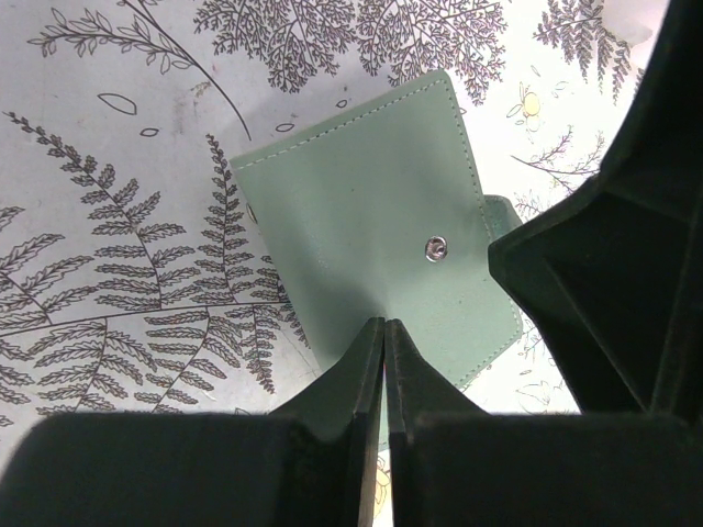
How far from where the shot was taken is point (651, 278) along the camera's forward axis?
86 millimetres

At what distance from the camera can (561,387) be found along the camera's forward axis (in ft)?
0.73

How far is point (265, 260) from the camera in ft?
0.47

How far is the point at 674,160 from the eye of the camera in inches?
2.50

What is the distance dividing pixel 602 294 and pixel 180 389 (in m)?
0.11

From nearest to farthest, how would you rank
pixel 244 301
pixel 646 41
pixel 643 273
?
pixel 643 273
pixel 244 301
pixel 646 41

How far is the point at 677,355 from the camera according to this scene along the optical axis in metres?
0.07

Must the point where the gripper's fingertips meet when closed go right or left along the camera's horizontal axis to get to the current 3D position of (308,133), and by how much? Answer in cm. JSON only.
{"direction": "left", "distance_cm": 2.2}

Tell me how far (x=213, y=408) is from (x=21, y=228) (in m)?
0.07

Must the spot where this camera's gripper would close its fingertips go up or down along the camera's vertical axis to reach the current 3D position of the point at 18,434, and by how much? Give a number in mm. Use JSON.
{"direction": "down", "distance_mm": 21}

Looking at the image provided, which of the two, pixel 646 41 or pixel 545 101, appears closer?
pixel 545 101

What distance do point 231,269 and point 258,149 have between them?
3.6 cm

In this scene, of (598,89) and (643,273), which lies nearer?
(643,273)

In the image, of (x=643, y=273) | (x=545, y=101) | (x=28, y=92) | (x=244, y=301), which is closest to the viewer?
(x=643, y=273)

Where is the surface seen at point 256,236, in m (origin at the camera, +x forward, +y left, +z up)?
(0.143, 0.028, 0.008)

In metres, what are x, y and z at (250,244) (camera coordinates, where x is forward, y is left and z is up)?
(0.142, 0.029, 0.006)

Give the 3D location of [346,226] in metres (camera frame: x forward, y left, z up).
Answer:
(0.139, 0.001, 0.011)

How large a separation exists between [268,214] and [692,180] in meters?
0.10

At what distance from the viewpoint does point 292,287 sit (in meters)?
0.14

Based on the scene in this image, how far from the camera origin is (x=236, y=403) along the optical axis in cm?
14.5

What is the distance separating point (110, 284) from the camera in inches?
4.96

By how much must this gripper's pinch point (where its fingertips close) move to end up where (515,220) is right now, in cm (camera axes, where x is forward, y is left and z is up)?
(1.7, -4.8, 3.6)

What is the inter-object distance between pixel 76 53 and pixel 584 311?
0.13m

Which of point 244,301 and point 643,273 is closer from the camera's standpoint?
point 643,273

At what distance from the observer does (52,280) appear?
12.0 centimetres

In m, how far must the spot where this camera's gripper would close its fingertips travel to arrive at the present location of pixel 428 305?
0.02

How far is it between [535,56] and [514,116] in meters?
0.03
